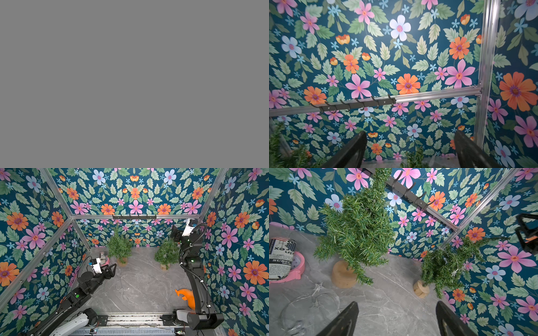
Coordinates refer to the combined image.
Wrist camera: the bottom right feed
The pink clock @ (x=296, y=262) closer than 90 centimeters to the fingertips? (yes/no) yes
